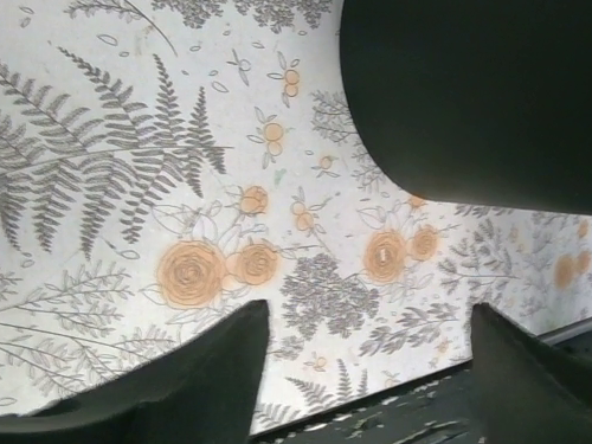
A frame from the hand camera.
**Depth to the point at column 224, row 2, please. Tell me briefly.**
30 centimetres, roughly.

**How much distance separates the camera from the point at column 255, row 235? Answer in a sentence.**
The depth is 32 centimetres.

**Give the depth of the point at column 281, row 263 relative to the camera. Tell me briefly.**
34 centimetres, roughly.

